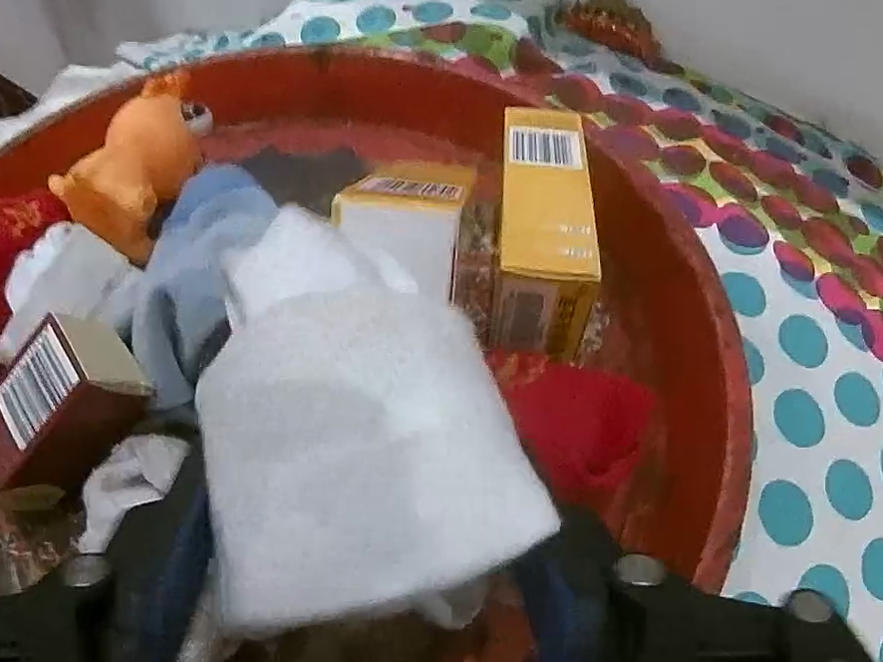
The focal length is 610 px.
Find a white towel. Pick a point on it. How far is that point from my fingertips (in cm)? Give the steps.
Where the fingertips would meet: at (364, 463), depth: about 12.9 cm
White towel: at (369, 474), depth: about 8.6 cm
Ahead = object depth - fingertip depth = 8.6 - 12.9 = -4.3 cm
Right of the fingertips: about 0.0 cm
Down from the fingertips: about -1.0 cm
Distance = sqrt(ahead^2 + right^2 + down^2) = sqrt((-4.3)^2 + 0.0^2 + (-1.0)^2) = 4.4 cm
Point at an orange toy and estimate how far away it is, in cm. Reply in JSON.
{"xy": [114, 190], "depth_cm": 21.7}
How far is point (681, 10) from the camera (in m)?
0.33
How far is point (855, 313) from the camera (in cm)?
21.0
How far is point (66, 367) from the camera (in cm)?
15.0
